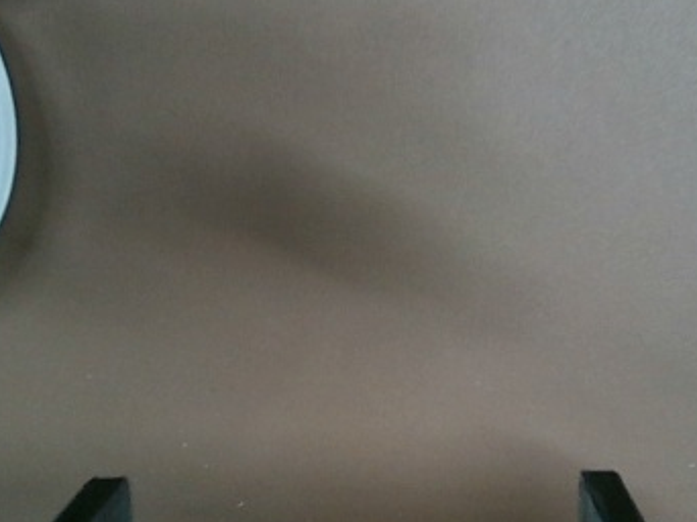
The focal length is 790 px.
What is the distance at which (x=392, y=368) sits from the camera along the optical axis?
30.2cm

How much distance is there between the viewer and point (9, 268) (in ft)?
0.991

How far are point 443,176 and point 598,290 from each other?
0.071 meters

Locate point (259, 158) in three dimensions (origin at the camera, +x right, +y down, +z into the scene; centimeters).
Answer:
(-3.1, -3.7, 28.1)

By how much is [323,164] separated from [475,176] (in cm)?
5.4

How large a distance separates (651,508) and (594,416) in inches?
1.85

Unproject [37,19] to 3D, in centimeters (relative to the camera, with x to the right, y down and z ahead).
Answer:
(-10.6, -8.3, 27.3)

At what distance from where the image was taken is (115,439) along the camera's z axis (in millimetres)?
321

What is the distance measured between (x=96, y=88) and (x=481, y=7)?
0.136 meters

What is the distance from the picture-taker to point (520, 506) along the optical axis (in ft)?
1.034

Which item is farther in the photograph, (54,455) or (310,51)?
(54,455)

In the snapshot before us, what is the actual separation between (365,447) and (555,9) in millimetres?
178

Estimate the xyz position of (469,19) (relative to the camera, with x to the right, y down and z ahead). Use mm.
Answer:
(41, -82, 260)

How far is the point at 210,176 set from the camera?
11.21 inches

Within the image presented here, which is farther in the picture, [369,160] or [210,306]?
[210,306]

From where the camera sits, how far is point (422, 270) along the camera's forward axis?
0.947 ft

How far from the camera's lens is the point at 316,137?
0.277 metres

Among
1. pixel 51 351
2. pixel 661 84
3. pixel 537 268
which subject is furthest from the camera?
pixel 51 351

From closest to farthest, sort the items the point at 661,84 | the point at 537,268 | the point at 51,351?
1. the point at 661,84
2. the point at 537,268
3. the point at 51,351

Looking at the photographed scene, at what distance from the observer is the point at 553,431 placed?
0.998ft

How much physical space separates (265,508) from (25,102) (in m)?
0.179

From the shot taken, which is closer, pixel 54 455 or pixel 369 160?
pixel 369 160

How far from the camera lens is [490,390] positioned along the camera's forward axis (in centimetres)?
30.1
